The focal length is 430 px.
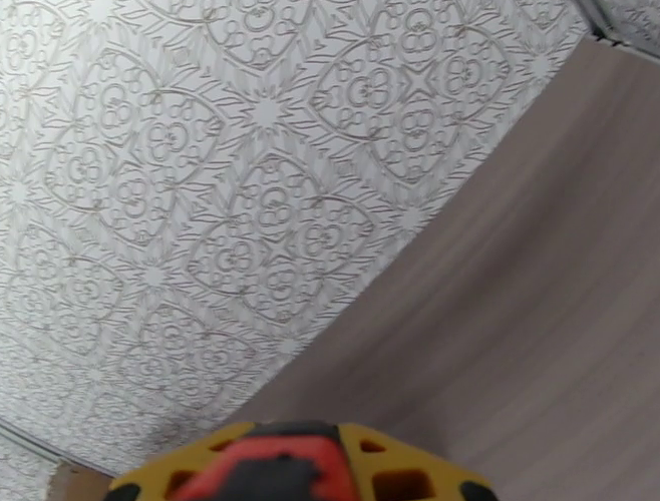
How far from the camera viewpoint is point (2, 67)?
0.318 metres

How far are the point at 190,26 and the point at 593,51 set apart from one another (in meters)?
0.424

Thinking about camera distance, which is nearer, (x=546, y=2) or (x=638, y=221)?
(x=638, y=221)

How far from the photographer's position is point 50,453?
2.189ft

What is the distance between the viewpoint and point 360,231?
1.617ft

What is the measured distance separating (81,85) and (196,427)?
0.577 metres

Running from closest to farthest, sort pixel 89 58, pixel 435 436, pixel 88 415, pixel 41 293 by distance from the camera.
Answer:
pixel 435 436 → pixel 89 58 → pixel 41 293 → pixel 88 415

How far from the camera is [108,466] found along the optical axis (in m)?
0.734

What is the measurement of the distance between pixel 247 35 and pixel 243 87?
5.4cm

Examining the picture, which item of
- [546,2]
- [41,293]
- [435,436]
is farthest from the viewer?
[41,293]

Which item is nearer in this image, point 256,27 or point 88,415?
point 256,27

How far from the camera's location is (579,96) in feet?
1.124

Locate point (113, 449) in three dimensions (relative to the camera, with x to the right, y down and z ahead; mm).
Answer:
(-430, 413, 694)

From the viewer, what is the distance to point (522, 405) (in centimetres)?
26.5

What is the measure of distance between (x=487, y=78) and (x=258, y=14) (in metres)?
0.253

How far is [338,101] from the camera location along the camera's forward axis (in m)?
0.407

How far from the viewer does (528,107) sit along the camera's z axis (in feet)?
1.325

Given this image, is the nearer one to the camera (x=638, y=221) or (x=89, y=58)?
(x=638, y=221)

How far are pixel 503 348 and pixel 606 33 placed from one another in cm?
39.0

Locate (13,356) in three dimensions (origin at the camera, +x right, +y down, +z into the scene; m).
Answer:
(-0.532, 0.189, 0.538)

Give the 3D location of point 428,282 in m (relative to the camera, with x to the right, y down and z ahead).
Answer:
(0.100, 0.032, 0.419)

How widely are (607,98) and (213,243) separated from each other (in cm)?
45.7

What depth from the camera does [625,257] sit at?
0.245 meters
